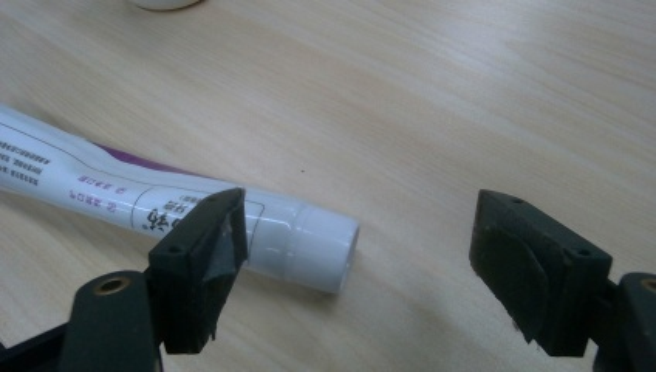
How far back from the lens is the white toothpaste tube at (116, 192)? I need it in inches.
4.7 inches

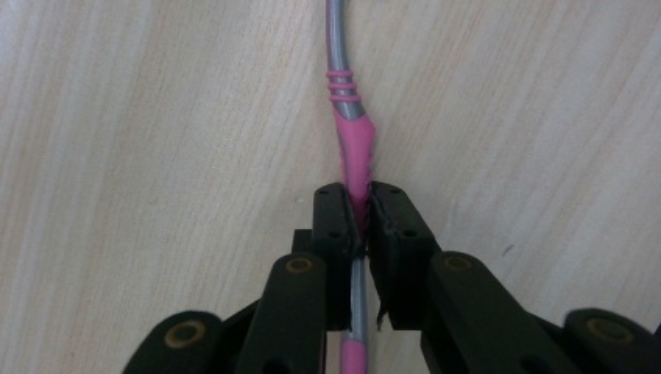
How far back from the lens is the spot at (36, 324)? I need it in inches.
4.7 inches

